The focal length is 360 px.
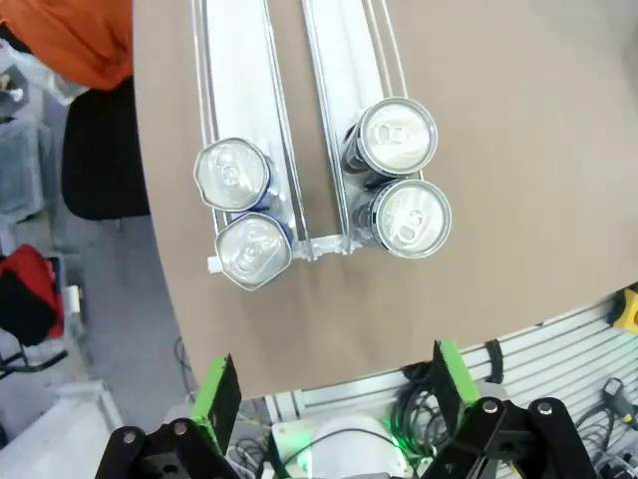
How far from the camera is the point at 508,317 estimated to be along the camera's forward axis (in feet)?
1.346

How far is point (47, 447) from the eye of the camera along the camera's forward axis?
908mm

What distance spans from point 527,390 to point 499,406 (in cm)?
62.6

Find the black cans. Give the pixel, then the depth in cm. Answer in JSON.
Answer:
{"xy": [411, 219], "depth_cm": 23.8}

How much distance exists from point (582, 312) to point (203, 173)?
2.260 feet

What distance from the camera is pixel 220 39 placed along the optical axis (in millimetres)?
345

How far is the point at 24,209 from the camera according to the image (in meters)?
1.057

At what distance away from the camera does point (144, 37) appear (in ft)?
1.118

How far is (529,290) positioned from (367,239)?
228mm

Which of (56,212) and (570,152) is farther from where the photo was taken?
(56,212)

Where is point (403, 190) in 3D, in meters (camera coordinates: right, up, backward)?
(0.052, 0.045, -0.235)

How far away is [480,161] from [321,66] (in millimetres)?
211

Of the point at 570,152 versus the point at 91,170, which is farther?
the point at 91,170

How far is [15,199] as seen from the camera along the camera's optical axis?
104.0 cm

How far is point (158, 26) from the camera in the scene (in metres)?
0.340

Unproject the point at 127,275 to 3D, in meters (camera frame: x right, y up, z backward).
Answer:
(-0.790, -0.073, -1.282)

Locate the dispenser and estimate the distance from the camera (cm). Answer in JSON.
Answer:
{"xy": [239, 69], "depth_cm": 35.1}

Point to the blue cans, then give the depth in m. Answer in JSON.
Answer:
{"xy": [241, 209], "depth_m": 0.235}

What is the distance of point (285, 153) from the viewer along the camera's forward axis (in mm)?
366
